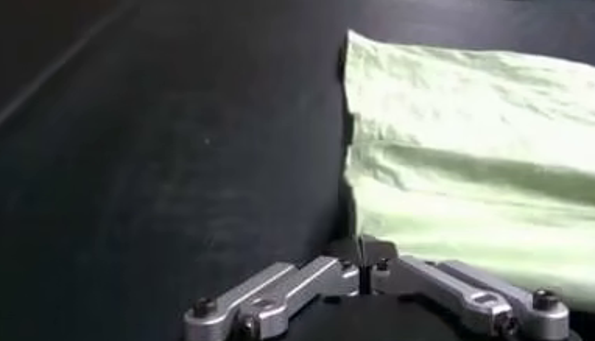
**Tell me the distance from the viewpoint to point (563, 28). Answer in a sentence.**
From the viewpoint of this photo, point (563, 28) is 54.9 centimeters away.

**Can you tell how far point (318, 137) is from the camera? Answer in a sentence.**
The z-distance from the camera to point (318, 137) is 34.6 centimeters.

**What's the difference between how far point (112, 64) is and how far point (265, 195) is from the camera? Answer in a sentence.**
From the viewpoint, point (112, 64) is farther than point (265, 195) by approximately 11.1 centimeters.

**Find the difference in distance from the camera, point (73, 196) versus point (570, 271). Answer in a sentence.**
The camera's distance to point (73, 196) is greater than its distance to point (570, 271) by 4.4 centimeters.

